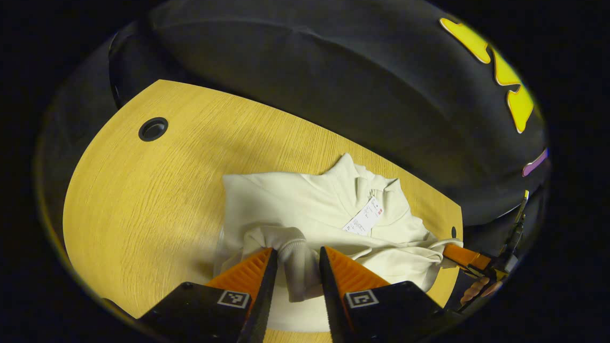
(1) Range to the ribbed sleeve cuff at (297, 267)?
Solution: The estimated depth of the ribbed sleeve cuff at (297, 267) from the camera is 11.2 cm.
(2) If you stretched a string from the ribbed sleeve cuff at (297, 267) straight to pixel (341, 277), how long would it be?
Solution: The actual distance between the ribbed sleeve cuff at (297, 267) and pixel (341, 277) is close to 4.2 cm.
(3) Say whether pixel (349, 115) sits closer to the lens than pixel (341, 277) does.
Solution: No
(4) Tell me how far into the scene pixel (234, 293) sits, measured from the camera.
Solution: The distance between the lens and pixel (234, 293) is 5.8 cm.
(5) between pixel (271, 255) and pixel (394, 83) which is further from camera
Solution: Looking at pixel (271, 255) and pixel (394, 83), the one further back is pixel (394, 83).
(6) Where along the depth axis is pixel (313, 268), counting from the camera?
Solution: Pixel (313, 268) has a depth from the camera of 11.7 cm.
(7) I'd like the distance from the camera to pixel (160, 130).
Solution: Along the camera's viewing axis, pixel (160, 130) is 21.5 cm out.
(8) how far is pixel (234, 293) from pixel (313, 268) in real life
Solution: The direct distance between pixel (313, 268) and pixel (234, 293) works out to 7.5 cm.
